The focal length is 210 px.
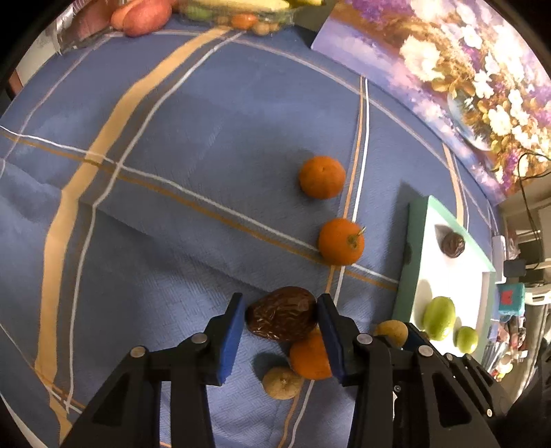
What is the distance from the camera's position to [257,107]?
0.160 meters

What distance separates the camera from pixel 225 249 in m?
0.137

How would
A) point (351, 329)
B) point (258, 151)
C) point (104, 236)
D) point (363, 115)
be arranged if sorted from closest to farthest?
1. point (351, 329)
2. point (104, 236)
3. point (258, 151)
4. point (363, 115)

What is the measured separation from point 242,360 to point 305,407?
72 millimetres

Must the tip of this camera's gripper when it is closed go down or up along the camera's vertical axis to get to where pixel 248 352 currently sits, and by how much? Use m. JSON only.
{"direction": "down", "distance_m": 0.041}

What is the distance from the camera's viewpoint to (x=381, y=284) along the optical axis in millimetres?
173

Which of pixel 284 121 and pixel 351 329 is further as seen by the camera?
pixel 284 121

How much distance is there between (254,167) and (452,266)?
27.8cm

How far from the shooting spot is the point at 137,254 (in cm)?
11.8

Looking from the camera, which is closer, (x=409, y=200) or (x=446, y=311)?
(x=446, y=311)

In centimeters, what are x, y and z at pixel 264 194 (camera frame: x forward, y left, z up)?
(15.1, 1.0, 3.5)

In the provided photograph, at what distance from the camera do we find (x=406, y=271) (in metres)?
0.173

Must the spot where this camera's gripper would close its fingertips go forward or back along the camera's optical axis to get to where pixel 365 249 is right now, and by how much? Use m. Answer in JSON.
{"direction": "forward", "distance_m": 0.041}

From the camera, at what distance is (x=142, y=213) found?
4.82 inches

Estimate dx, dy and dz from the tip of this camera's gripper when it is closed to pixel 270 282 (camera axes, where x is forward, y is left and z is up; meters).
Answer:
(0.013, 0.005, 0.008)

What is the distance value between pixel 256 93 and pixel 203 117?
2.33 inches

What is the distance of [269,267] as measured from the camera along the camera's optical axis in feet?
0.475

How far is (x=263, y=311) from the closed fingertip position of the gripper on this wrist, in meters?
0.020

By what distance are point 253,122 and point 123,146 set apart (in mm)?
111

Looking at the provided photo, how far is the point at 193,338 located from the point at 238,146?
136 mm

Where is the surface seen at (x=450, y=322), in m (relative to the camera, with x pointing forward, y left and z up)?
(0.151, -0.177, -0.082)

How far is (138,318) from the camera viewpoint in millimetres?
112

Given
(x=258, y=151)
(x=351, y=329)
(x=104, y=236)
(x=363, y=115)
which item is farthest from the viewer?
(x=363, y=115)

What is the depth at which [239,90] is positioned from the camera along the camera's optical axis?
15.8 centimetres

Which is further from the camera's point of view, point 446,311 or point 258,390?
point 446,311

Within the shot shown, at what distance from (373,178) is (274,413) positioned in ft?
0.748

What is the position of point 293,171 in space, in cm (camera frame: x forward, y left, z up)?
(16.1, -1.2, 5.6)
